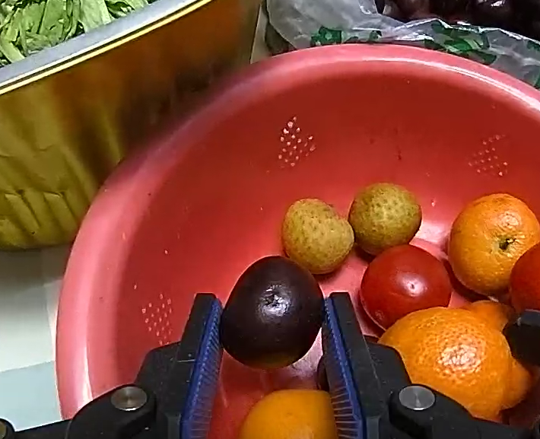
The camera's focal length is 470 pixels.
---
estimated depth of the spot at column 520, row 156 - 16.2 cm.
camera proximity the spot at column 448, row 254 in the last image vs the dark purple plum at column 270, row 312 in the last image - The dark purple plum at column 270, row 312 in the last image.
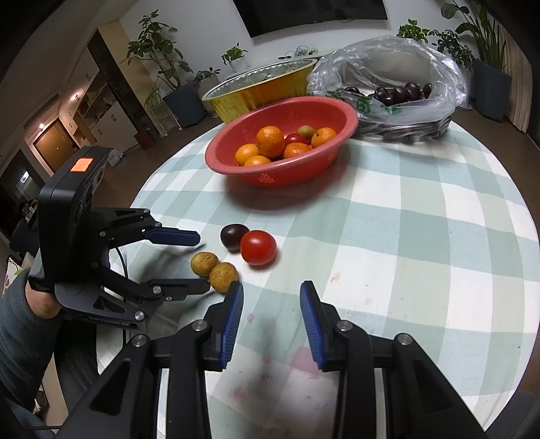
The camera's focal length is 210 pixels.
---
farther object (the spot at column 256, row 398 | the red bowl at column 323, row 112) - The red bowl at column 323, row 112.
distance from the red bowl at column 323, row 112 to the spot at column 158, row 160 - 224.2 cm.
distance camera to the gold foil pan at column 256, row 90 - 26.8 cm.
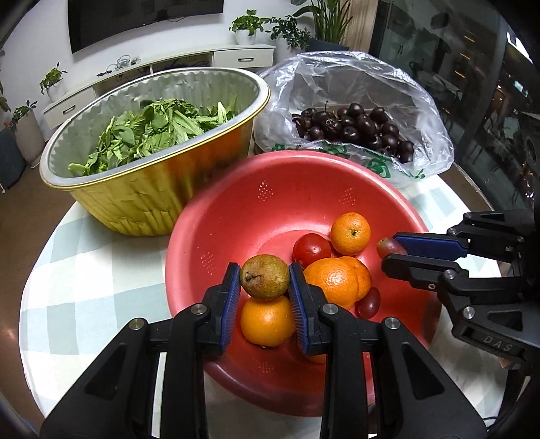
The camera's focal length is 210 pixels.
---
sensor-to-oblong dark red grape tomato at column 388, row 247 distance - 12.4 cm.
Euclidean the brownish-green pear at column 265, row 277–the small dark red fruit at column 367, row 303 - 9.8 cm.
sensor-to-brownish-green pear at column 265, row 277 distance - 10.3 cm.
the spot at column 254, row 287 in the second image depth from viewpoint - 17.9 cm.
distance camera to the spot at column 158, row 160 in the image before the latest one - 194.9 cm.
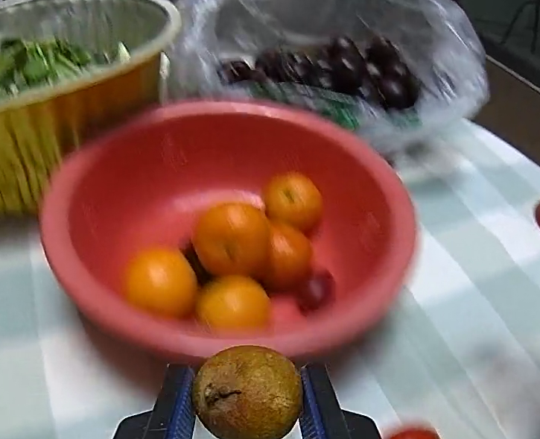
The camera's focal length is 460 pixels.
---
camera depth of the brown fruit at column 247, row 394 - 10.0 cm.
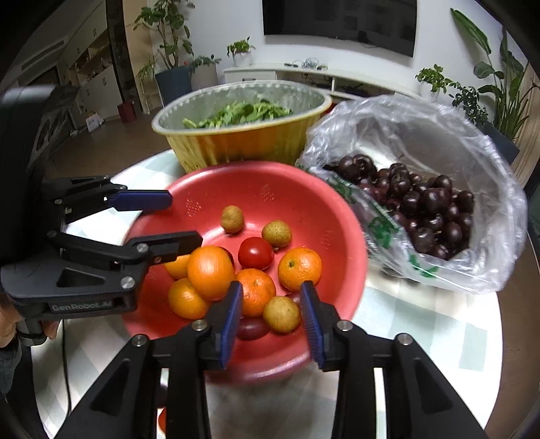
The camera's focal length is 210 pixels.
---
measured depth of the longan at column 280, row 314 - 13.3 cm.
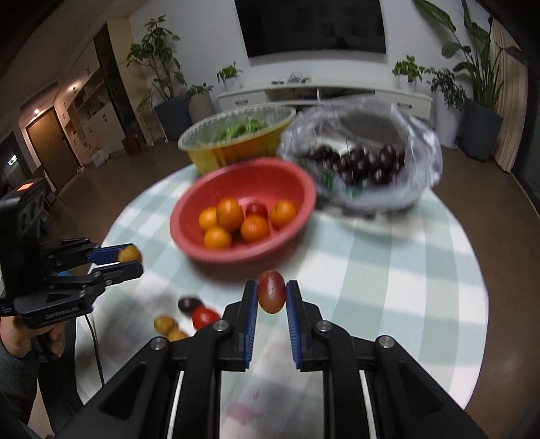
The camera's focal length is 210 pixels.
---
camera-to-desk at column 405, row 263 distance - 21.8 cm.
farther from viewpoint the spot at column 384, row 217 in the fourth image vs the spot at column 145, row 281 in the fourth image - The spot at column 384, row 217 in the fourth image.
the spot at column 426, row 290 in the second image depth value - 12.5 cm.
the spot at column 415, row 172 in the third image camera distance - 17.3 cm.
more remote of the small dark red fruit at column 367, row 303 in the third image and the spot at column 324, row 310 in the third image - The small dark red fruit at column 367, row 303 in the third image.
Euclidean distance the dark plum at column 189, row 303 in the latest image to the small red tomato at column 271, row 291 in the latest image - 13.8 cm.
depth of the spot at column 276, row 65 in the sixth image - 155.3 cm.
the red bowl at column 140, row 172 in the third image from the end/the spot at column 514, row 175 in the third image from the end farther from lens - The spot at column 514, row 175 in the third image from the end.
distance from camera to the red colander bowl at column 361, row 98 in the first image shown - 16.4 cm.
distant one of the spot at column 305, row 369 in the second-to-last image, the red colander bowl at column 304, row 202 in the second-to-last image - The red colander bowl at column 304, row 202 in the second-to-last image.
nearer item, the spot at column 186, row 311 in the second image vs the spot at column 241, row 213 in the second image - The spot at column 186, row 311 in the second image.
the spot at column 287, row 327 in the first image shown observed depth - 10.9 cm.
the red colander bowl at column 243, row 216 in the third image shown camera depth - 17.1 cm.
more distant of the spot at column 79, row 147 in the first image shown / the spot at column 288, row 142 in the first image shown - The spot at column 288, row 142 in the first image shown.
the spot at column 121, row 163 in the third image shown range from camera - 17.9 cm.
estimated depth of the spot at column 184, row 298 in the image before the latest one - 14.4 cm.
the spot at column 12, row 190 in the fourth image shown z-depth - 26.6 cm.
